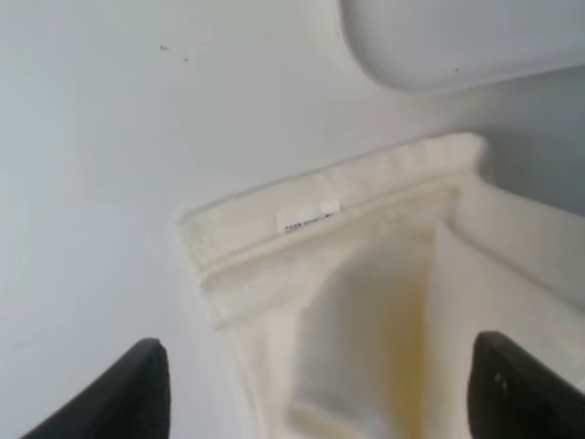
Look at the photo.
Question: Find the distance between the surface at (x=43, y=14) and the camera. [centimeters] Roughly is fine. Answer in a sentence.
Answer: In camera coordinates, the surface at (x=43, y=14) has a depth of 20 cm.

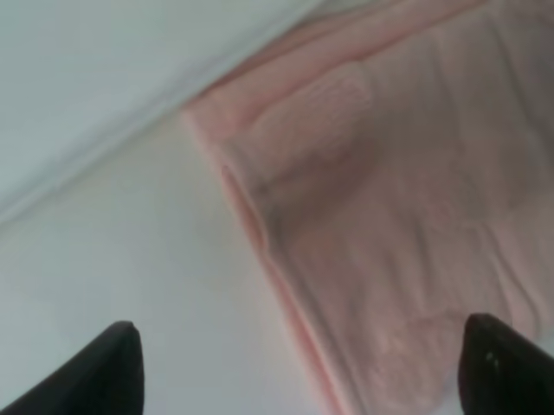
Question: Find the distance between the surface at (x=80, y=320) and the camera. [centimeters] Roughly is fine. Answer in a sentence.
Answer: In camera coordinates, the surface at (x=80, y=320) has a depth of 15 cm.

